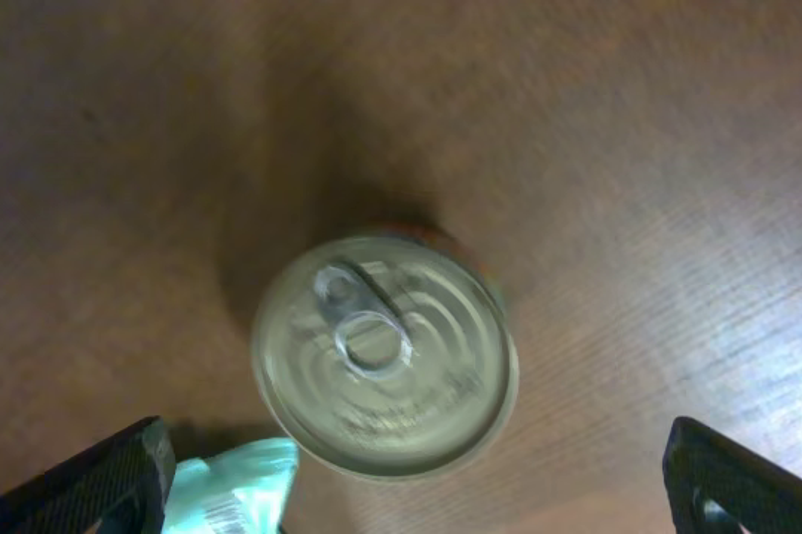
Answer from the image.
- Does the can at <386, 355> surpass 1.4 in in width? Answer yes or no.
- yes
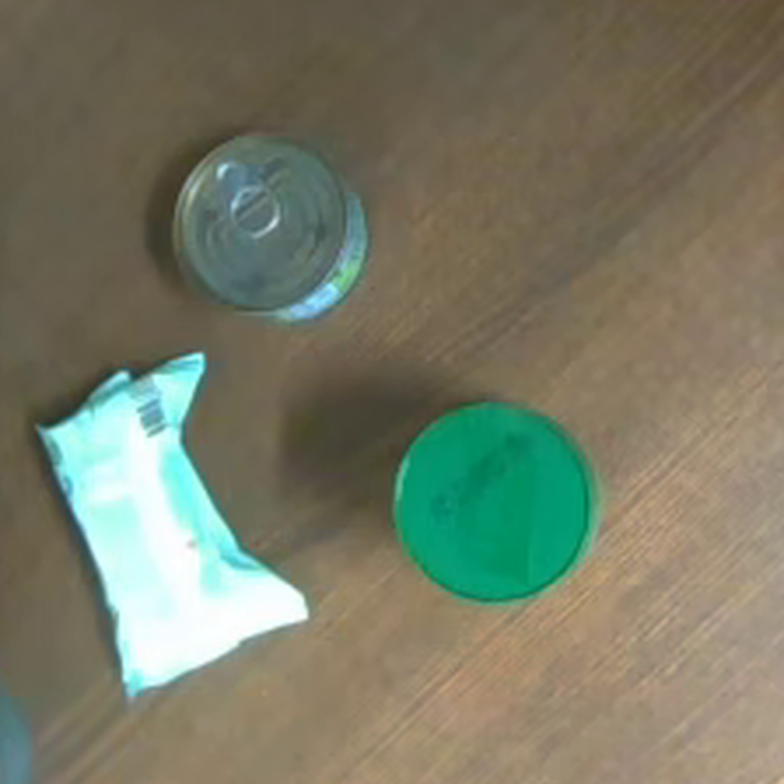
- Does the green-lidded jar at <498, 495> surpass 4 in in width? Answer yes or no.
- no
